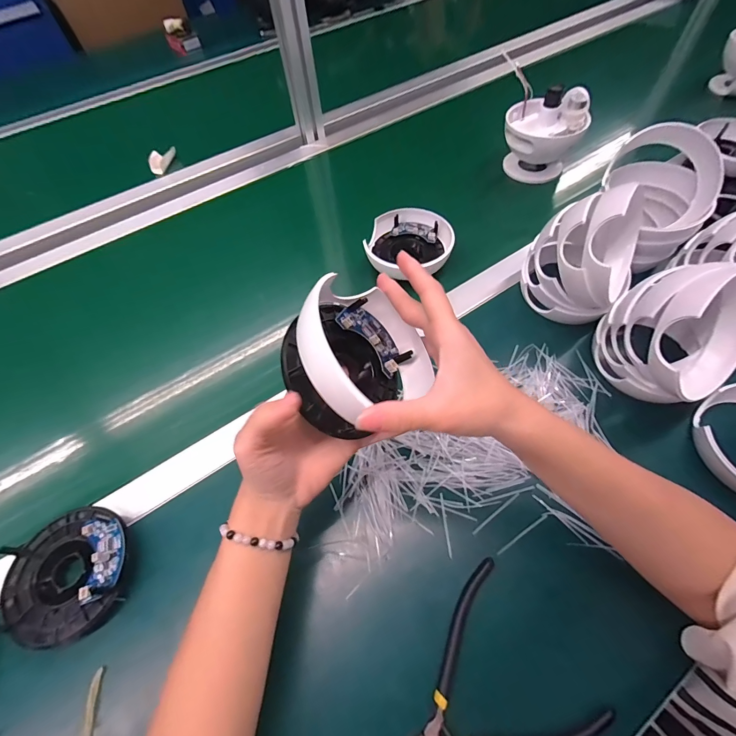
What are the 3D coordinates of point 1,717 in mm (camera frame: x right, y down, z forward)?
(-279, 267, 270)

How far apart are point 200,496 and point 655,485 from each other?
14.82 inches

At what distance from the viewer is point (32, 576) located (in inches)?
11.92

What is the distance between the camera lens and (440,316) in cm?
22.3

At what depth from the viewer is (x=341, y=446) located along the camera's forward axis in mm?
266

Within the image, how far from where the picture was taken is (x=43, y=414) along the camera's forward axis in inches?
43.41

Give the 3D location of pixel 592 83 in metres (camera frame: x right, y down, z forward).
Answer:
(0.754, -0.956, 1.189)

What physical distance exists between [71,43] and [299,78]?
82.64 inches

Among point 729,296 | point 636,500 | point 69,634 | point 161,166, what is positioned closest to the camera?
point 636,500

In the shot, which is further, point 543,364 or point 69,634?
point 543,364

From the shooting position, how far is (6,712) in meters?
0.27

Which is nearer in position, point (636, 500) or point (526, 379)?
point (636, 500)

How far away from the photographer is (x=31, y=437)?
1.11m

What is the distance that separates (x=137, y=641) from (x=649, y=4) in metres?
1.69

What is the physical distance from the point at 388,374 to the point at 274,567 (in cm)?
16.3

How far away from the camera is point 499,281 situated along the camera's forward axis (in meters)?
0.45

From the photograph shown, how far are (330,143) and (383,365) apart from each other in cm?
60.3

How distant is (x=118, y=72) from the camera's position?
1.88 m

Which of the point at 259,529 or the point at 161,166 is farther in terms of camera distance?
the point at 161,166

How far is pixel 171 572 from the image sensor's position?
0.33 meters

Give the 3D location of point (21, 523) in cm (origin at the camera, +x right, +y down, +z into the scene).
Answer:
(-49.7, 22.3, 50.8)

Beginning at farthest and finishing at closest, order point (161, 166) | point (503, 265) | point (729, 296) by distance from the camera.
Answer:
point (161, 166) > point (503, 265) > point (729, 296)

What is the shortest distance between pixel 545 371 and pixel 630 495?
181mm
